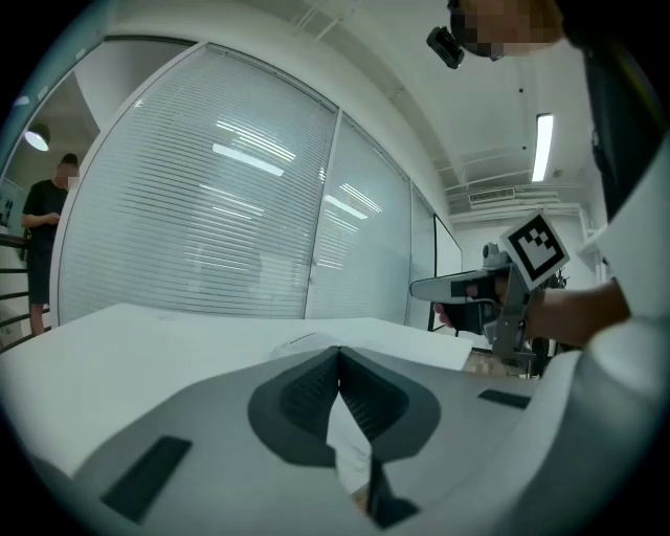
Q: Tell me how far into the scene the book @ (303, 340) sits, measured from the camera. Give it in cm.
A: Looks like 42.3cm.
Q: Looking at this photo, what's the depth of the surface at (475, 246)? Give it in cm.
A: 255.5cm, roughly.
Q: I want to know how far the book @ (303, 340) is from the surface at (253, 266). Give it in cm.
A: roughly 35.2cm
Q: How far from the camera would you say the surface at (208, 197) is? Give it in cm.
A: Somewhere near 46.3cm.
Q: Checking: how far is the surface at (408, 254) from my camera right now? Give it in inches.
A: Maybe 56.8in.
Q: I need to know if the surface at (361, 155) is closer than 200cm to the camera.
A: yep
